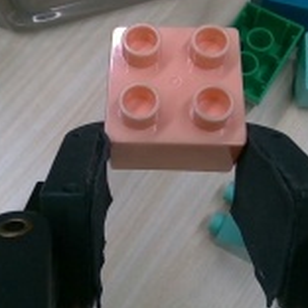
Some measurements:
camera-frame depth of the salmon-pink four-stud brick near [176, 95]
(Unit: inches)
Its depth is about 4.0 inches.
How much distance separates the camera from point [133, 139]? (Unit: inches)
Depth: 3.8 inches.
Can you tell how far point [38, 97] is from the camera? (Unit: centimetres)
Roughly 22.8 centimetres from the viewpoint.
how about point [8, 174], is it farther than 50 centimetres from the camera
no
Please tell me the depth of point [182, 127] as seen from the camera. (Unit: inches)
The camera is 3.8 inches from point [182, 127].
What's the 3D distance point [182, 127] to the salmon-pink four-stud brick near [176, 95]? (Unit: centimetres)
0.8 centimetres or so.
